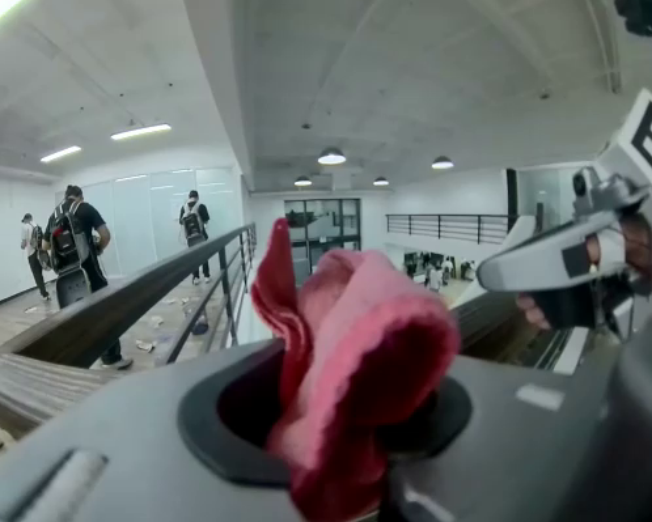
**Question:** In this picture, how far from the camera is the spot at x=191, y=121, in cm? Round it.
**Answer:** The depth is 311 cm.

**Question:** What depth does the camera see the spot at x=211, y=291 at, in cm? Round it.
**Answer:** Close to 86 cm.

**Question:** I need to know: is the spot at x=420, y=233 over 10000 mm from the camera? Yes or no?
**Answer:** No

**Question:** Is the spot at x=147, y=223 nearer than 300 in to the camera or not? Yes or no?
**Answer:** Yes

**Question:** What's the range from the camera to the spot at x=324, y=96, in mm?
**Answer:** 3212 mm.

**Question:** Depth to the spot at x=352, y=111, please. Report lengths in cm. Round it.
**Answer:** 385 cm, roughly.

